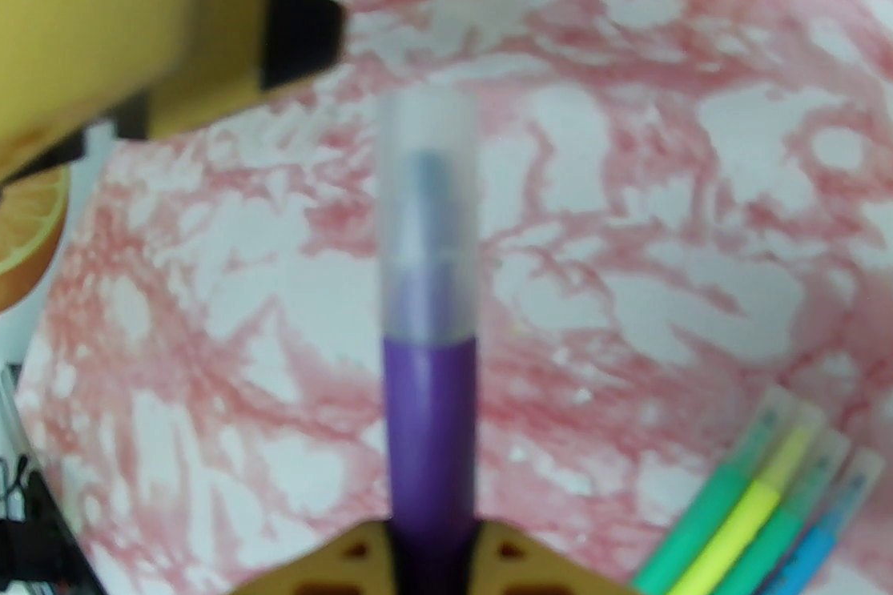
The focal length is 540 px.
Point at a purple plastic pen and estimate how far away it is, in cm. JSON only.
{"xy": [428, 416], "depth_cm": 7.4}
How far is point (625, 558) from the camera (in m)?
0.183
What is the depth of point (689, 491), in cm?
18.0
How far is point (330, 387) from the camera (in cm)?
26.8
